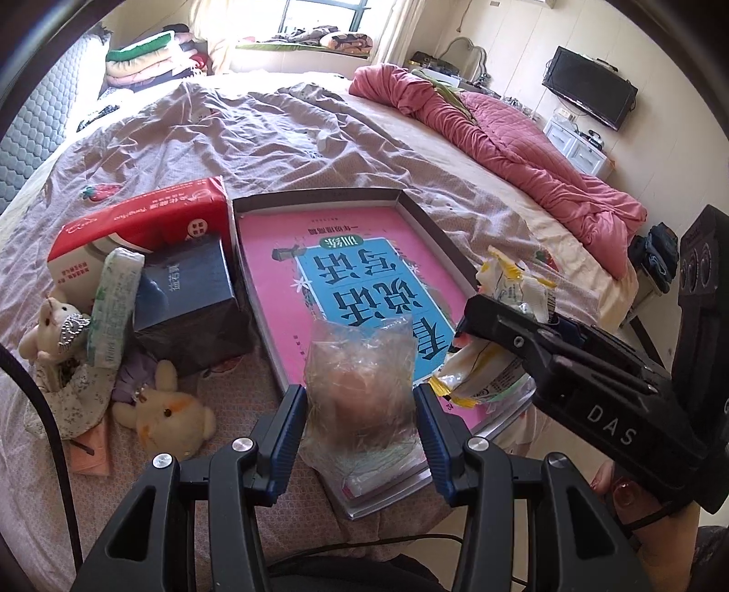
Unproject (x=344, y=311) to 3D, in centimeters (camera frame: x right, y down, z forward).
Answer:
(-1.5, -0.7, 24.3)

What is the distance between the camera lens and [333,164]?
0.365 metres

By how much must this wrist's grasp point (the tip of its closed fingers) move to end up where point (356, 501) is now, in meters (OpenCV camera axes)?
(-0.003, 0.076, 0.013)

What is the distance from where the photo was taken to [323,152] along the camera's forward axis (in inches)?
17.91

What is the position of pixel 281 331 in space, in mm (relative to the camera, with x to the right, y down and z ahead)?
(-63, 10, 216)

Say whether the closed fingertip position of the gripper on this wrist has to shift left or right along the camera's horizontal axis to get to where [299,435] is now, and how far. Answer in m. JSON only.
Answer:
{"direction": "left", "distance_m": 0.024}

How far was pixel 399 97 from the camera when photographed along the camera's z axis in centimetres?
80.5

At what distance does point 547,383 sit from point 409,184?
17.31 inches

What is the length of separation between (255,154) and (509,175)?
0.665 metres

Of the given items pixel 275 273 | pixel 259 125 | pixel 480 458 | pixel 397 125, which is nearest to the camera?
pixel 480 458

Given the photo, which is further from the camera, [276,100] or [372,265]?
[276,100]

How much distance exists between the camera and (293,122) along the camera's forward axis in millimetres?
538

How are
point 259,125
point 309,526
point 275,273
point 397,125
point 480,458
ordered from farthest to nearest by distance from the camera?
point 397,125, point 259,125, point 275,273, point 309,526, point 480,458

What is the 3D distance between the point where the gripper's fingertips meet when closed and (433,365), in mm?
121

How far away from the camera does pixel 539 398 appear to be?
0.080 metres

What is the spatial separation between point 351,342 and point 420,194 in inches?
15.64

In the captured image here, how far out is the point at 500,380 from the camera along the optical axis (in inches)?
5.58

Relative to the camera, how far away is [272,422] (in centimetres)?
8.8

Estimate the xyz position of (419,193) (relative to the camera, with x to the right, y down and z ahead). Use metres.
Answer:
(0.096, -0.208, 0.425)

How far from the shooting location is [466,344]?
14.8 cm

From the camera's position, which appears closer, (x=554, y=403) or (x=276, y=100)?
(x=554, y=403)

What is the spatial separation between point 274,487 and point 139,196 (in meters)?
0.256

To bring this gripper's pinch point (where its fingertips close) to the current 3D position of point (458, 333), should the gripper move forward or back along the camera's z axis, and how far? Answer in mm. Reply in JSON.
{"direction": "forward", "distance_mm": 20}

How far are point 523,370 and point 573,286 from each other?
341 millimetres

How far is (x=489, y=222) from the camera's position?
403 mm

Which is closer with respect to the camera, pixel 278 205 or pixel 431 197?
pixel 278 205

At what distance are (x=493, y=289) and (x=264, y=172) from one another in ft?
1.207
